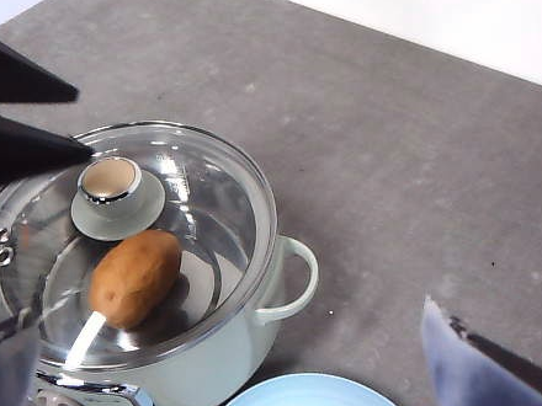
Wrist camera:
- the potato @ (136,274) length estimate (cm): 8.7
- the potato @ (136,274) width estimate (cm): 5.9
- camera range to the lid @ (32,260) (cm): 48.3
- true distance the lid @ (32,260) to the potato @ (136,274) (cm): 10.0
